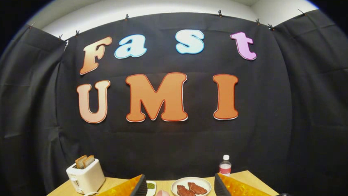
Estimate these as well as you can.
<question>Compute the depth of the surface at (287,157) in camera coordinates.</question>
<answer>About 554 mm</answer>
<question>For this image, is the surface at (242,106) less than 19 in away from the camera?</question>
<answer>No</answer>
